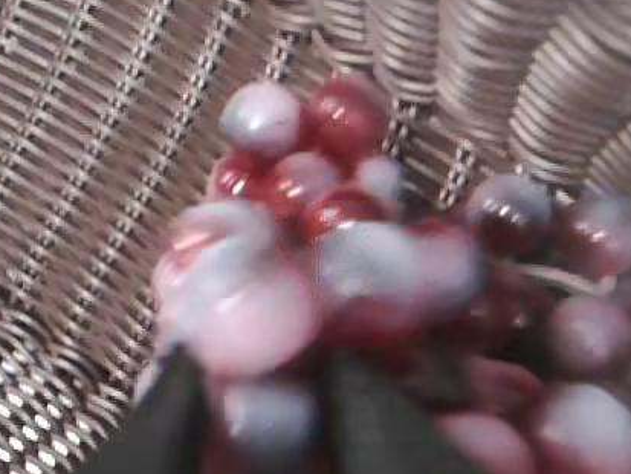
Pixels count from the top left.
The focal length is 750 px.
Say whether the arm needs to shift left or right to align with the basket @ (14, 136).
left
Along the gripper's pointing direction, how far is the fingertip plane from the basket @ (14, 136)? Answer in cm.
roughly 17.5 centimeters
